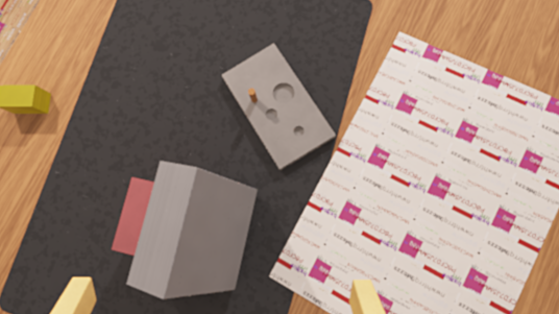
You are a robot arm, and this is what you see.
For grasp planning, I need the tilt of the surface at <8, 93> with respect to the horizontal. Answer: 0 degrees
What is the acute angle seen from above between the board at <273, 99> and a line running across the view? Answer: 59 degrees
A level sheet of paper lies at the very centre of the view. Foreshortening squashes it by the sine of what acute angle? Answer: 80 degrees
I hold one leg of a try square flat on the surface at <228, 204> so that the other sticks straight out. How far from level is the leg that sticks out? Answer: 20 degrees
